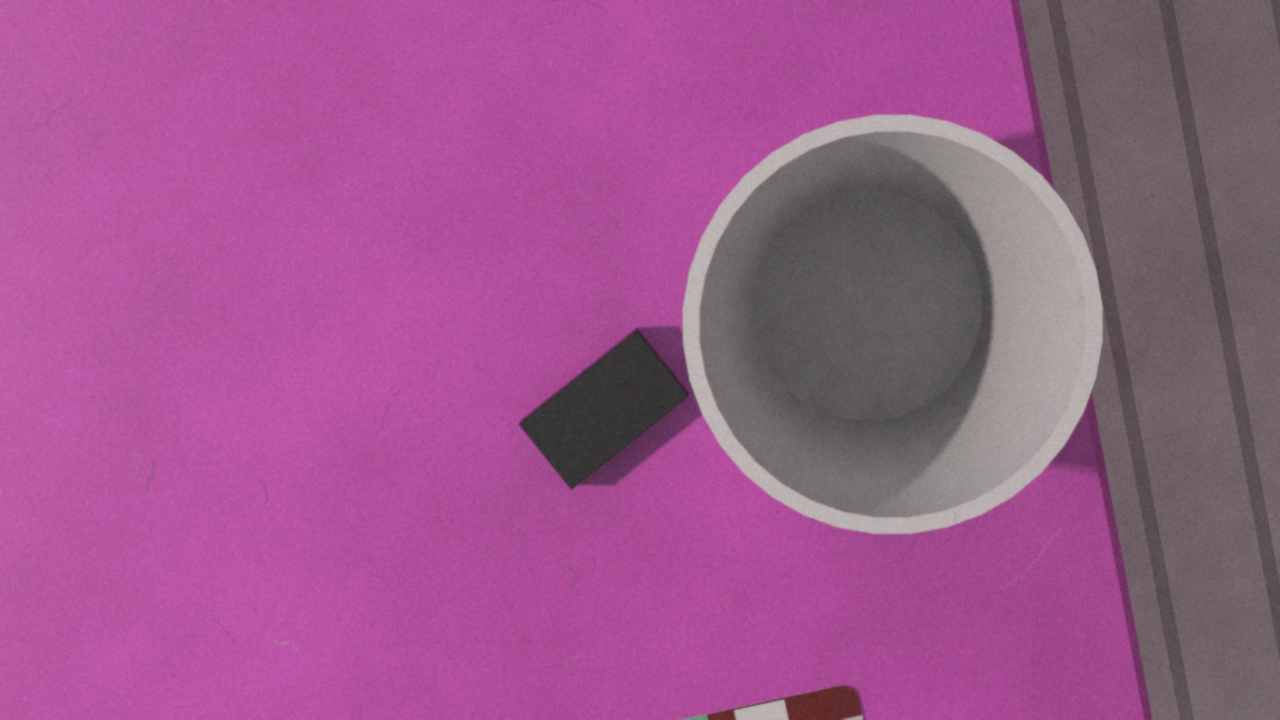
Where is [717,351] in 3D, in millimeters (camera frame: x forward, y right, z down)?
(674, 15, -2)

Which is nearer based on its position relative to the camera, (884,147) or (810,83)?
(884,147)

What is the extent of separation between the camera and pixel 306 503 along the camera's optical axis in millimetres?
744

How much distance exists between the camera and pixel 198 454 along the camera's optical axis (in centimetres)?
74.3

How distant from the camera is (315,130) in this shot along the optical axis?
29.10 inches

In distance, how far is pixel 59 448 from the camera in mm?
743

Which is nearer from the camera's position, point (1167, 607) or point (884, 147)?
point (884, 147)

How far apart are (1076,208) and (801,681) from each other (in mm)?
666

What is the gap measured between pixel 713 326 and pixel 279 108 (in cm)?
12.0

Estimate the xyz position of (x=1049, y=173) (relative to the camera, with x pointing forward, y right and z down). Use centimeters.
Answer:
(74.0, 8.5, -3.9)

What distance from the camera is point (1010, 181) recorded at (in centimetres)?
65.7

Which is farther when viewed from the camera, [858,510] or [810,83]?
[810,83]

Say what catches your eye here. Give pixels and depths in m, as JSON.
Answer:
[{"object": "block", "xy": [604, 408], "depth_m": 0.730}]

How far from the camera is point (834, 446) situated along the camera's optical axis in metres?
0.71

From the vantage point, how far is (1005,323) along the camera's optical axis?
0.71m

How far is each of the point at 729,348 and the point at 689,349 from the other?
0.136 feet

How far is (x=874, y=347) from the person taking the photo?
737 mm

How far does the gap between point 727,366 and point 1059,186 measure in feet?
2.36
